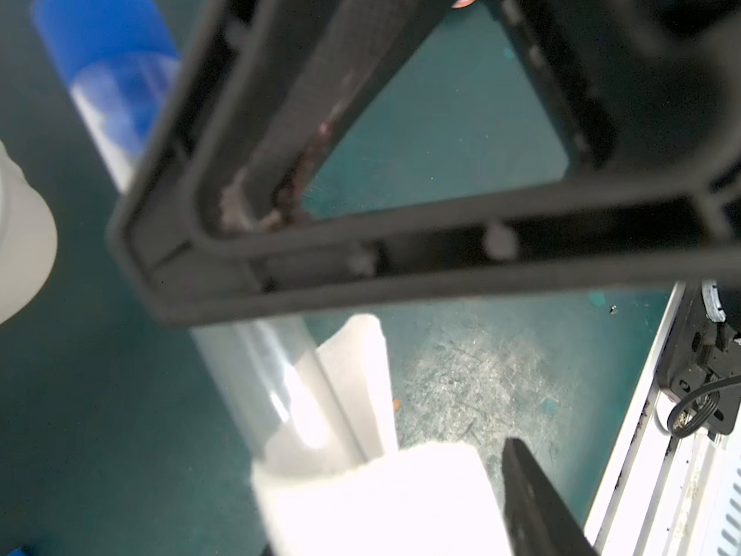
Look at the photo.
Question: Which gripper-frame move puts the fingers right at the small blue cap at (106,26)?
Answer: 42 mm to the left, then 90 mm up, then 5 mm back

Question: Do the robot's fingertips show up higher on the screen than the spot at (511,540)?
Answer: yes

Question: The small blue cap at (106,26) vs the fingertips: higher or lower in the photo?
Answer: higher

